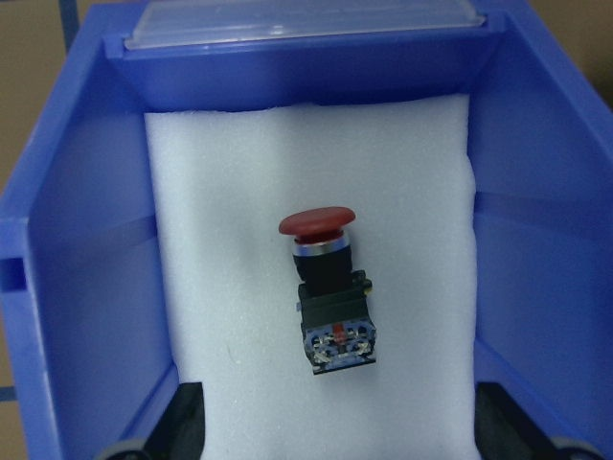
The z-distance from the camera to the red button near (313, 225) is 210mm.
